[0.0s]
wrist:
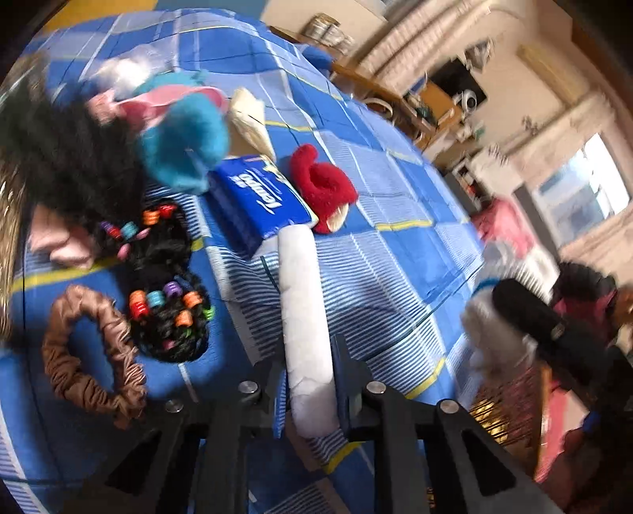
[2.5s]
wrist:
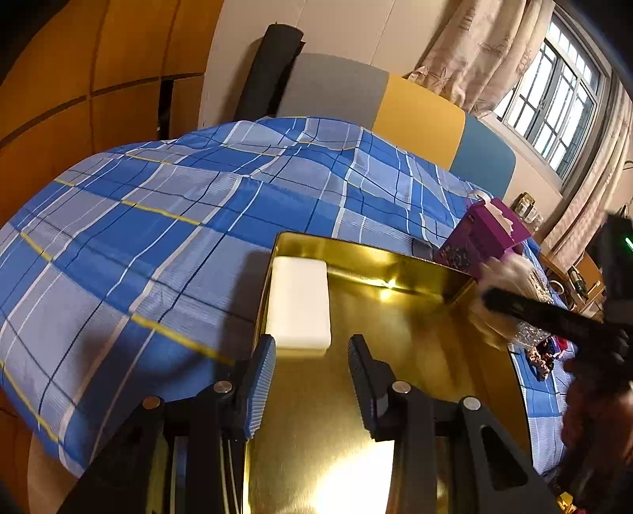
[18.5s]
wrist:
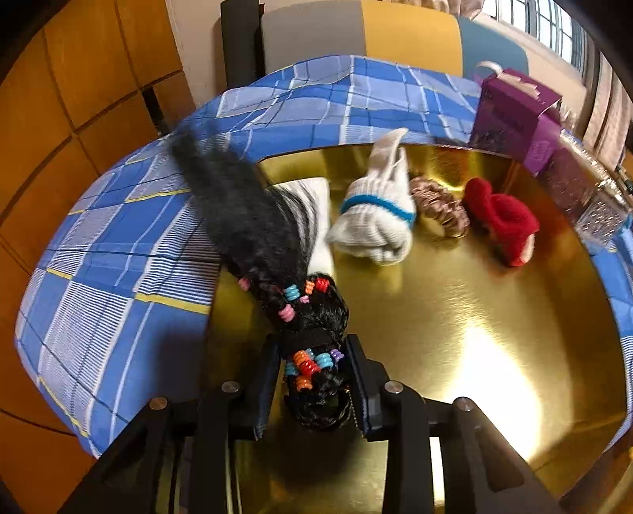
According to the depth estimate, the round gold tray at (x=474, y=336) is 136 mm from the camera.
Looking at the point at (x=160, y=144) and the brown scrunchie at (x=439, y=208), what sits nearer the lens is the brown scrunchie at (x=439, y=208).
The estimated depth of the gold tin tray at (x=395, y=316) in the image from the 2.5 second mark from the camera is 277 mm.
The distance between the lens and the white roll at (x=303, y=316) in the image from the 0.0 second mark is 101 mm.
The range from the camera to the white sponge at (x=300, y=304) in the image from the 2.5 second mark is 229 mm.
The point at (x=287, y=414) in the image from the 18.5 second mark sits 126 mm from the camera.
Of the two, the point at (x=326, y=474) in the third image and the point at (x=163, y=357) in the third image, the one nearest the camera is the point at (x=326, y=474) in the third image.
